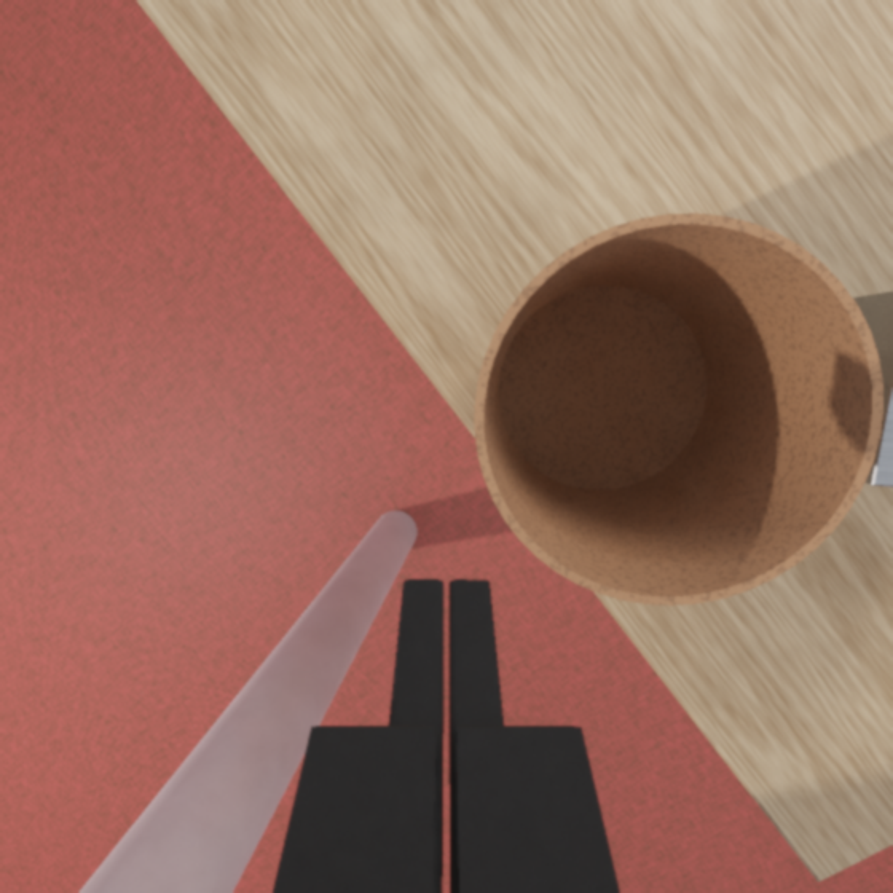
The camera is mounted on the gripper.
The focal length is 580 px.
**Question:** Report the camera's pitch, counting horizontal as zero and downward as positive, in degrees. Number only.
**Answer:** 79

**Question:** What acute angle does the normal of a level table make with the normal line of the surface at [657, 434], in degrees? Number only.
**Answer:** 0

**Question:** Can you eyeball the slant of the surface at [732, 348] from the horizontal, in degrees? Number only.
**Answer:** 89

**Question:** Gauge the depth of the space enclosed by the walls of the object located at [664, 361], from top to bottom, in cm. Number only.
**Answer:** 13

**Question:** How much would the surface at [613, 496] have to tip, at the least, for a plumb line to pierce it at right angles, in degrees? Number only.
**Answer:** 88

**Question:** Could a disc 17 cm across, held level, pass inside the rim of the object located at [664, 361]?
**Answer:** no

